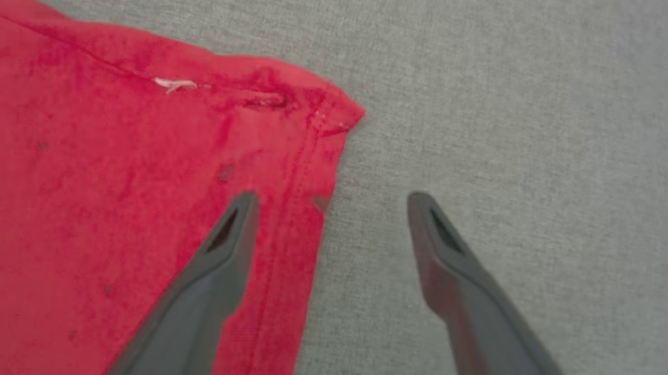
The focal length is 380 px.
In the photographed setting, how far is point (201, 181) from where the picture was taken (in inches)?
5.80

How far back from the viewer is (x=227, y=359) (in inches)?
5.63

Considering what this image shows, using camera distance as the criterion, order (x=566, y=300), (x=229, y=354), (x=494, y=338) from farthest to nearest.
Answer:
(x=566, y=300), (x=229, y=354), (x=494, y=338)

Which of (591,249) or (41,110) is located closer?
(41,110)

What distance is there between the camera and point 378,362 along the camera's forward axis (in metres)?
0.154

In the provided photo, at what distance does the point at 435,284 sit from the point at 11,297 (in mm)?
154

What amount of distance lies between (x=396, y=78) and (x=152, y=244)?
0.129 m

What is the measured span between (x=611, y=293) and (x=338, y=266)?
0.132 metres

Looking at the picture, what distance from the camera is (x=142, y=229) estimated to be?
0.473 feet

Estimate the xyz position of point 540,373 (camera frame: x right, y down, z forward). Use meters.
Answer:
(0.034, 0.031, 0.063)

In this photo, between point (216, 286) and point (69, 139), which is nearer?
point (216, 286)

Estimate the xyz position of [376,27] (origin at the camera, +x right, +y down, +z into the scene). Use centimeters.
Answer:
(2.1, -7.9, 18.3)

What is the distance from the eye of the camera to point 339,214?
0.526 ft

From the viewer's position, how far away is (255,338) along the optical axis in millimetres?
146

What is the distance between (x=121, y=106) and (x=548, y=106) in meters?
0.199

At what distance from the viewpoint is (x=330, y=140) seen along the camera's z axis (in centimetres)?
15.9

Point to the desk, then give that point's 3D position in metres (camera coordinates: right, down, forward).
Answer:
(565, 64), at (0.123, -0.066, 0.198)

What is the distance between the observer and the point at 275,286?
0.150 metres
